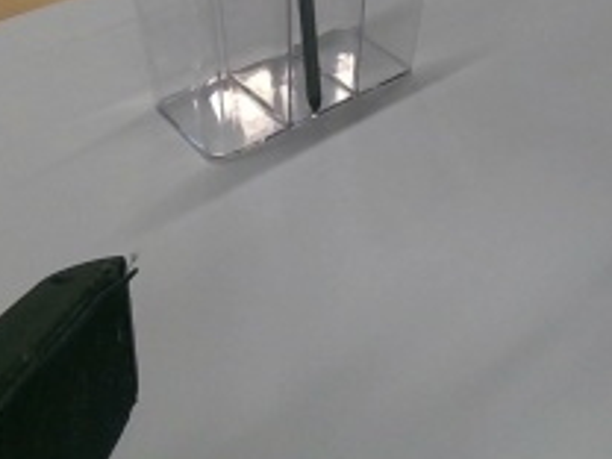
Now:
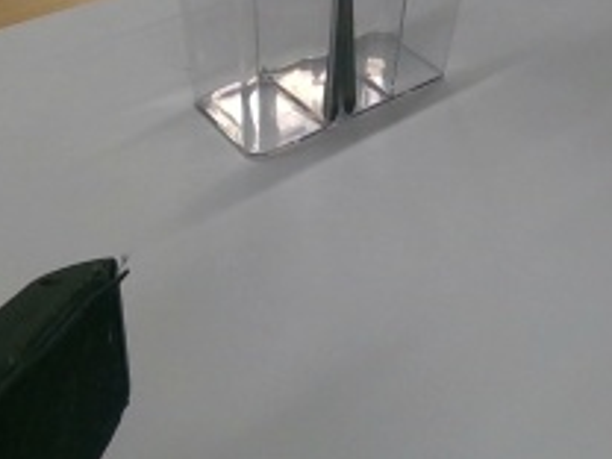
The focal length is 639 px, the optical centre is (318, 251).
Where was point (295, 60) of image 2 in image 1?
[255, 60]
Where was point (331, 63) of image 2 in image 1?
[292, 61]
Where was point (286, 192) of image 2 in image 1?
[249, 194]
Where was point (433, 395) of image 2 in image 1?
[393, 399]
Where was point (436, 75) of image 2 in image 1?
[404, 70]
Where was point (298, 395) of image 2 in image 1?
[255, 402]
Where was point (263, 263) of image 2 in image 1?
[223, 267]
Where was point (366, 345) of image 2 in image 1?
[326, 349]
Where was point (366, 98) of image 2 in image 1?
[332, 96]
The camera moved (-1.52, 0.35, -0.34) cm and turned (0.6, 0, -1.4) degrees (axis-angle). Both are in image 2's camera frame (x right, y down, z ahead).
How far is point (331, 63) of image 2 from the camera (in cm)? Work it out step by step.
In image 1: (292, 61)
Lens distortion: small
Corrected for the turn = (292, 61) rotated by (-0.6, 0, 1.4) degrees = (297, 68)
Disparity in x = 297 − 331 = -34 px
Pixels from centre = 297 − 318 = -21 px
Depth = (focal length × move right − pixels from centre × move ahead) ÷ disparity = (639 × (-1.52) − (-21) × (-0.34)) ÷ (-34) = (-971.28 − 7.14) ÷ (-34) = -978.42 ÷ (-34) = 28.8 cm
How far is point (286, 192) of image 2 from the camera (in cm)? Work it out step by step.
In image 1: (249, 194)
Lens distortion: small
Corrected for the turn = (249, 194) rotated by (-0.6, 0, 1.4) degrees = (250, 199)
Disparity in x = 250 − 286 = -36 px
Pixels from centre = 250 − 318 = -68 px
Depth = (focal length × move right − pixels from centre × move ahead) ÷ disparity = (639 × (-1.52) − (-68) × (-0.34)) ÷ (-36) = (-971.28 − 23.12) ÷ (-36) = -994.4 ÷ (-36) = 27.6 cm
